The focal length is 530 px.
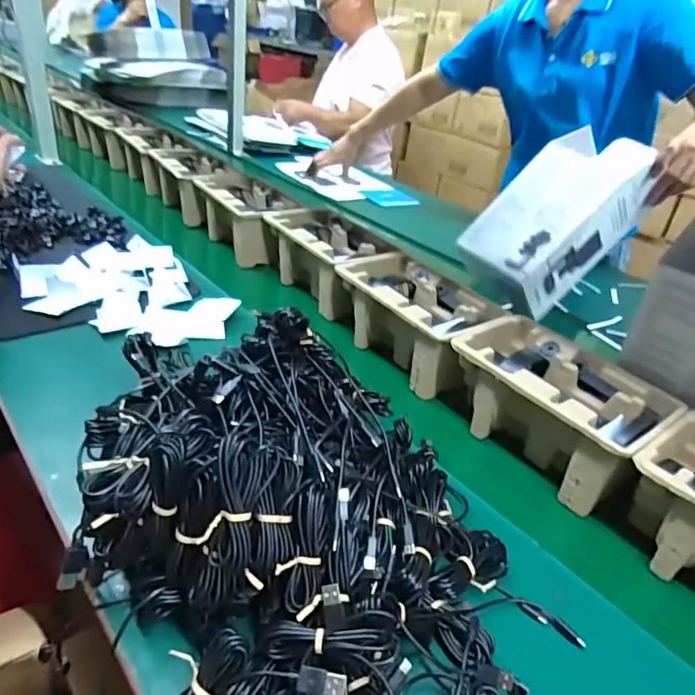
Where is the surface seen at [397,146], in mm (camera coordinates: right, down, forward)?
(227, -910, 2391)

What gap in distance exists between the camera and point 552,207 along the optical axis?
81.3cm

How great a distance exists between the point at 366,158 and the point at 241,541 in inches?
77.66

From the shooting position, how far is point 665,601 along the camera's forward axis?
1.604 ft

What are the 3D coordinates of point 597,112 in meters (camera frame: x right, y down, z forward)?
(0.506, -0.476, 1.069)

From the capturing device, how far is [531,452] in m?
0.61

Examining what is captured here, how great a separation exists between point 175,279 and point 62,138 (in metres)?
1.07

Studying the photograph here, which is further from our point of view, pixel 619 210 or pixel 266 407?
pixel 619 210

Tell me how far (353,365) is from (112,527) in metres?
0.45

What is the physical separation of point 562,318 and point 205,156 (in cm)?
83.6

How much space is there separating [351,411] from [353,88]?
1.77m

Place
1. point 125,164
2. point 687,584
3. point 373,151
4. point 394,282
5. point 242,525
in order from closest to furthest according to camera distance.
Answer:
1. point 242,525
2. point 687,584
3. point 394,282
4. point 125,164
5. point 373,151

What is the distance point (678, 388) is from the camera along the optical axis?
0.60 m

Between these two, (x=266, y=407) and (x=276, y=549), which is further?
(x=266, y=407)

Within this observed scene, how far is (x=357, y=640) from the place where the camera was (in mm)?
356

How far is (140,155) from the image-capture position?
3.971 ft

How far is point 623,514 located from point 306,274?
1.928ft

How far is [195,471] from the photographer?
36.8 cm

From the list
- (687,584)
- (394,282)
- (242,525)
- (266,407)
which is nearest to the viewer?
(242,525)

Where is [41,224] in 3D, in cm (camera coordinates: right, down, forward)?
(-55.1, -22.1, 95.0)

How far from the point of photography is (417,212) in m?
1.39

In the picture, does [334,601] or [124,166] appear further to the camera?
[124,166]

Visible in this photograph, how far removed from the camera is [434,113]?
7.119 feet
